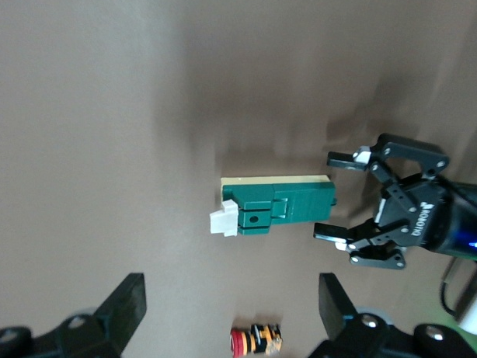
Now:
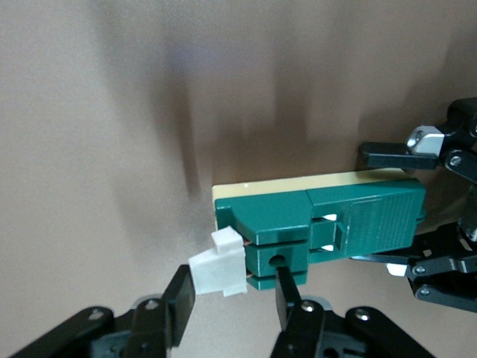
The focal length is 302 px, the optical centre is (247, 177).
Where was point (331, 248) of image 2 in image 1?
[284, 216]
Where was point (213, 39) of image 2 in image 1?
[230, 103]
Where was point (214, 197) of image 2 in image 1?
[222, 184]
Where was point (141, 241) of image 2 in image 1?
[175, 206]
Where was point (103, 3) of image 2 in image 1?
[178, 82]
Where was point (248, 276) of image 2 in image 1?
[238, 226]
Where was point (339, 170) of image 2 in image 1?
[292, 174]
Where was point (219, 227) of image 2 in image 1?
[224, 199]
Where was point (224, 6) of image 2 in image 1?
[237, 88]
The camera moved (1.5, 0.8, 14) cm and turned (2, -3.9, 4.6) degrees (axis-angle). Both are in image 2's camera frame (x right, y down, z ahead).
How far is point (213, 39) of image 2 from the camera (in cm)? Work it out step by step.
In image 1: (230, 103)
Lens distortion: small
With the camera's turn undone = (230, 103) rotated by (-2, 3.9, -4.6) degrees = (245, 115)
Disparity in y = 115 - 39 = 76 px
Pixels from centre = 115 - 177 = -62 px
Depth = (focal length * move down - pixels from centre * move ahead) / disparity = (302 * 0.8 - (-62) * 14) / 76 = (241.6 - (-868)) / 76 = 1109.6 / 76 = 14.6 cm
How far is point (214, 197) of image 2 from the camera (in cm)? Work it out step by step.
In image 1: (222, 184)
Lens distortion: small
With the camera's turn undone = (222, 184) rotated by (-2, 3.9, -4.6) degrees = (244, 196)
Disparity in x = 244 - 214 = 30 px
Pixels from centre = 244 - 247 = -3 px
Depth = (focal length * move right - pixels from centre * move ahead) / disparity = (302 * 1.5 - (-3) * 14) / 30 = (453 - (-42)) / 30 = 495 / 30 = 16.5 cm
